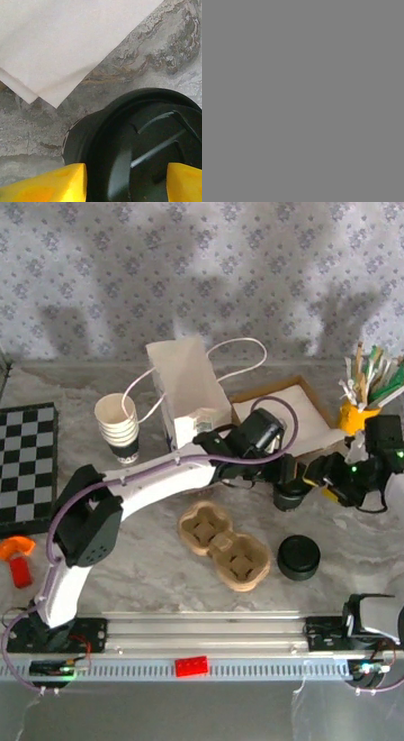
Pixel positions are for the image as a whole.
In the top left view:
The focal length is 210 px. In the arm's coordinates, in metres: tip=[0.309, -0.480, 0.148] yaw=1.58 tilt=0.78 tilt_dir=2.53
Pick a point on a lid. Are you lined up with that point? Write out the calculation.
Lid: at (159, 144)
Spot straight below the gripper: (125, 175)
Offset right in the image ≈ 0.018 m
Offset up in the image ≈ 0.013 m
Image right, in the arm's axes = (cos(yaw), sin(yaw)) = (cos(1.58), sin(1.58)) = (-0.009, 1.000)
Image up, in the arm's axes = (-sin(yaw), cos(yaw)) = (-1.000, -0.009)
Move = offset right · image right + offset up · image up = 0.018 · (-0.009, 1.000) + 0.013 · (-1.000, -0.009) = (-0.013, 0.018) m
Goal = tip + move = (0.309, -0.480) + (-0.013, 0.018) = (0.296, -0.462) m
Distance to move = √((-0.013)² + 0.018²) = 0.022 m
Lined up (within 0.02 m)? 0.022 ≥ 0.02, so no
